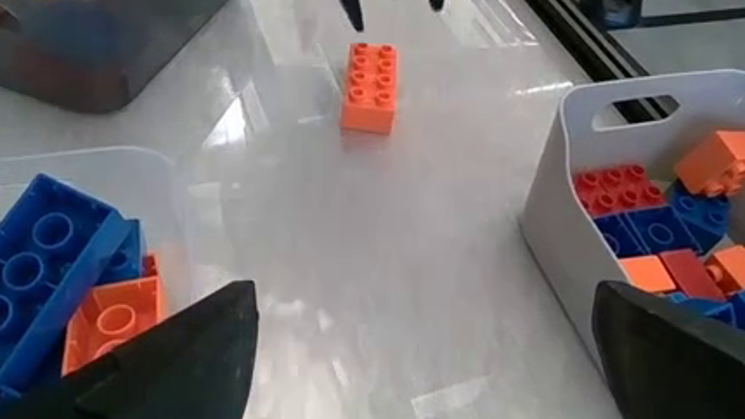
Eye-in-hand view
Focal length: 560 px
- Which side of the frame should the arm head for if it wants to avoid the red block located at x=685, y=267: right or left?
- Left
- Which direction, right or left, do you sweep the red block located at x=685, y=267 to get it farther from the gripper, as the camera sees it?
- Right
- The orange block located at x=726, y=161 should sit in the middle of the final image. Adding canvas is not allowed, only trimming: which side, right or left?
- Left
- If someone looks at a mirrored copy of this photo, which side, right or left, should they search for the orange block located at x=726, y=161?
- Left
